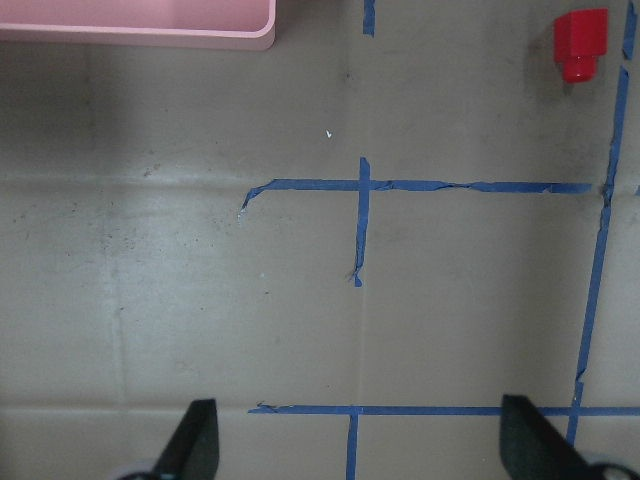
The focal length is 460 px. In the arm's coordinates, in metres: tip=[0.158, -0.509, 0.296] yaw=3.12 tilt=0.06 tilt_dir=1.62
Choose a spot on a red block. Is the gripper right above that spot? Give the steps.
Red block: pixel (581, 29)
Going straight down, the gripper lands at: (333, 252)
Offset right in the image ≈ 0.212 m
Offset up in the image ≈ 0.196 m
Image right, in the arm's axes = (cos(yaw), sin(yaw)) = (cos(3.12), sin(3.12)) = (-1.000, 0.022)
Image up, in the arm's axes = (-sin(yaw), cos(yaw)) = (-0.022, -1.000)
Move = offset right × image right + offset up × image up = 0.212 × (-1.000, 0.022) + 0.196 × (-0.022, -1.000) = (-0.216, -0.191) m
Goal = tip + move = (0.158, -0.509) + (-0.216, -0.191) = (-0.058, -0.700) m
Distance to move = √((-0.216)² + (-0.191)²) = 0.288 m
Lined up (within 0.02 m)? 0.288 ≥ 0.02, so no
